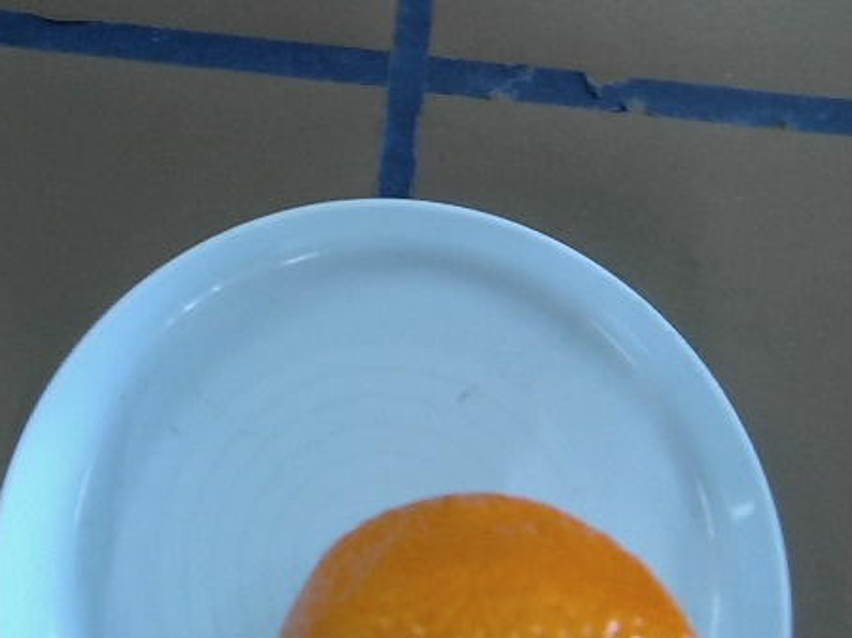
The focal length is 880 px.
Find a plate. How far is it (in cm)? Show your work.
Pixel: (336, 362)
Edges: (23, 432), (745, 432)
Size in pixels = 745 - 23 = 722 px
Actual size ≈ 17.4 cm
Distance from the camera = focal length × actual size / size in pixels = 880 × 17.4 / 722 = 21.2 cm
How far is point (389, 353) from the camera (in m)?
0.223
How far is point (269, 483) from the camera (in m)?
0.223
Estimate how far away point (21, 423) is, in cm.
23.1
